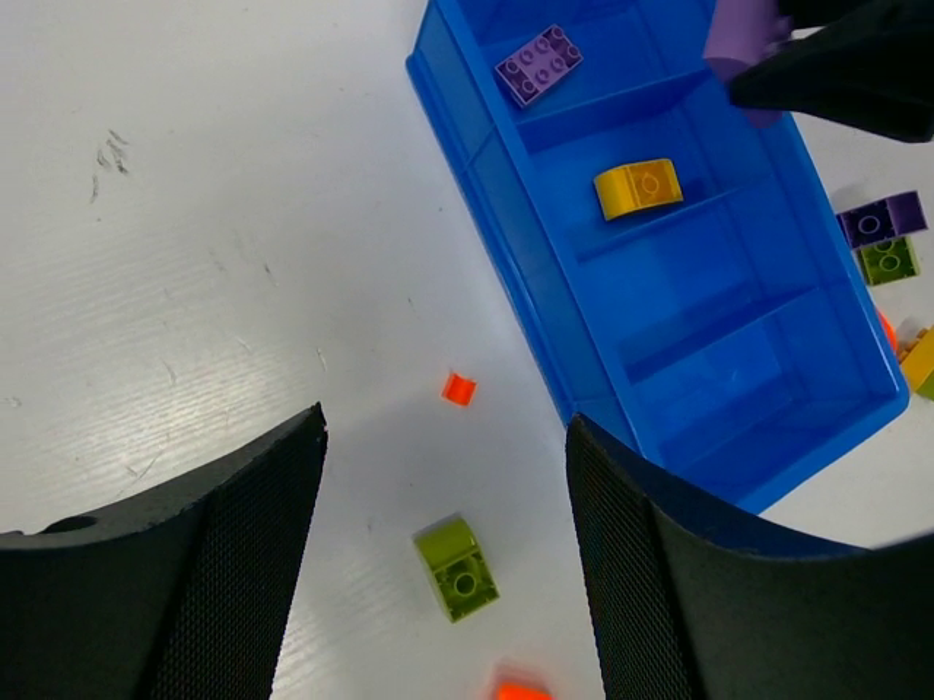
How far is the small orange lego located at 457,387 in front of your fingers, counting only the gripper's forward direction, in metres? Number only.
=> 0.129
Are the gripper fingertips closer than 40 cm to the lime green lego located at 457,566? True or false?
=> True
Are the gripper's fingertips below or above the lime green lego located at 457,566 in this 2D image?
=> Above
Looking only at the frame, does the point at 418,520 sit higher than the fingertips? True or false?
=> False
